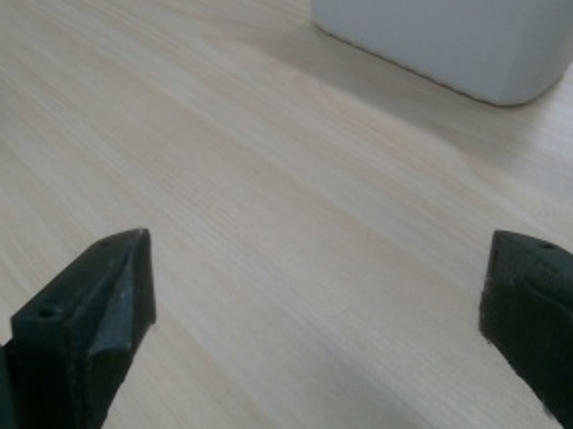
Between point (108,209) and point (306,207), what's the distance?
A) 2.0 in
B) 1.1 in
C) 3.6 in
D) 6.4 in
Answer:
C
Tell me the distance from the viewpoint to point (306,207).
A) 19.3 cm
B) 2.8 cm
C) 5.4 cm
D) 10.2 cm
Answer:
A
